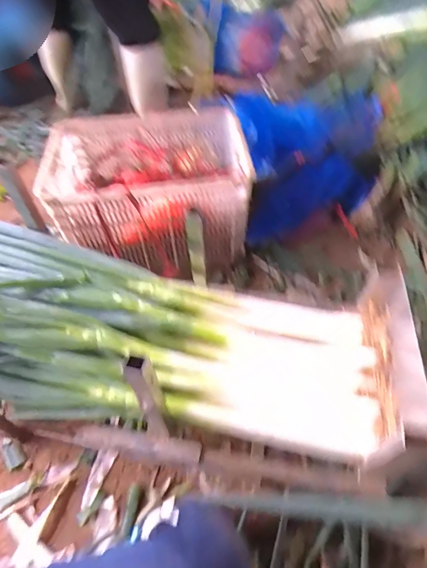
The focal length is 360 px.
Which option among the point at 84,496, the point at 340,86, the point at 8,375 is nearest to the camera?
the point at 8,375

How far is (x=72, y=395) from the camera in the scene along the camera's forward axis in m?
0.576

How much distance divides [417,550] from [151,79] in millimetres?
1709

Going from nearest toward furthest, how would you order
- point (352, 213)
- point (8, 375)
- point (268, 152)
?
point (8, 375) → point (268, 152) → point (352, 213)

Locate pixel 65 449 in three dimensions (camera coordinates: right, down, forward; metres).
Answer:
(-0.320, 0.358, 0.776)

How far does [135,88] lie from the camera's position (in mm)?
1407

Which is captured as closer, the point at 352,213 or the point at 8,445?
the point at 8,445

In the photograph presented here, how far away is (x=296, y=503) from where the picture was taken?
62.2 centimetres

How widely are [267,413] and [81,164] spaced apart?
3.292 ft

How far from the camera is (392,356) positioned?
59.3cm

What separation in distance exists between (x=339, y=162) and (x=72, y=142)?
88.4 cm

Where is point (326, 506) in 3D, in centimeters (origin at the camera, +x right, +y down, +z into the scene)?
(18.9, 37.1, 59.8)

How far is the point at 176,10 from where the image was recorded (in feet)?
3.861

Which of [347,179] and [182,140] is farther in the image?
[347,179]

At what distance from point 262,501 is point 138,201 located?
692 millimetres

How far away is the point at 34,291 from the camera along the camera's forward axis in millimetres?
600

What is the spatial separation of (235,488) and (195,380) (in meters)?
0.282

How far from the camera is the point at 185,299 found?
67.4 cm

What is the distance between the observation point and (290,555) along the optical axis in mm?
642

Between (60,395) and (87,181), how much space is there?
31.15 inches

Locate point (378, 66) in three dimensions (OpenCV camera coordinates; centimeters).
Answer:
(61.9, -81.8, 134.6)

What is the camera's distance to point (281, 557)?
0.637 m

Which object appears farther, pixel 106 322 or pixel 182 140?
pixel 182 140
